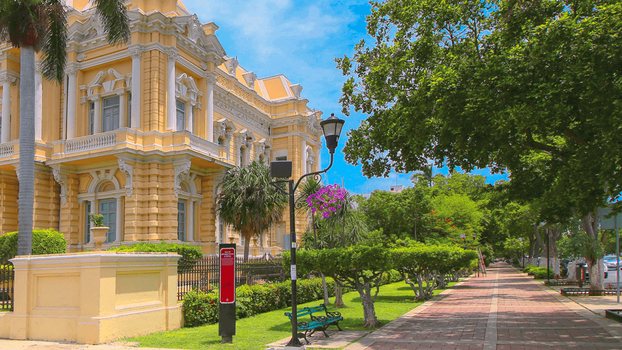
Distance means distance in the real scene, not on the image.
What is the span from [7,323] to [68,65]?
55.0ft

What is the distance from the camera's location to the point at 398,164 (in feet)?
49.9

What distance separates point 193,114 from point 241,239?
347 inches

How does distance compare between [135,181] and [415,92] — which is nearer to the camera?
[415,92]

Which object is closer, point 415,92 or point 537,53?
point 537,53

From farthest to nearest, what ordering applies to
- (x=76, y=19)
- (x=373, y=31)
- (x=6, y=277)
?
(x=76, y=19), (x=373, y=31), (x=6, y=277)

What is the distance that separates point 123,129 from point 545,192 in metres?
17.5

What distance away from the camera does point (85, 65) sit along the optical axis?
24.8 m

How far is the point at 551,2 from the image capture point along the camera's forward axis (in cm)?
1083

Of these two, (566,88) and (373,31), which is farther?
(373,31)

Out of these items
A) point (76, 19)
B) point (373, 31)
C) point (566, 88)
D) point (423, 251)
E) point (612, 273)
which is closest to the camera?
point (566, 88)

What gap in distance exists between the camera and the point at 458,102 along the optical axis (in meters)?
11.4

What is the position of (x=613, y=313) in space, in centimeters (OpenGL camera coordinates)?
(796, -366, -1290)

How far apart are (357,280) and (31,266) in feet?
25.8

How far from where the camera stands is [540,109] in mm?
10164

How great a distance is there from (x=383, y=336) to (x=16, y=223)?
21.1 m

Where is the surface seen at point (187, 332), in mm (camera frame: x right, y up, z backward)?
(-3069, -3898, -12156)

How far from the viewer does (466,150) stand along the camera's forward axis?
40.1 ft

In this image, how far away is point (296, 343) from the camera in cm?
975

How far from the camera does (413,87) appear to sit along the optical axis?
14.0 m

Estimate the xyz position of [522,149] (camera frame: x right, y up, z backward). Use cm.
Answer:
(505, 60, -1171)

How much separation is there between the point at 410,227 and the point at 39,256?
1161 inches

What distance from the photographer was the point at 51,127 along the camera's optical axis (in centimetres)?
2472
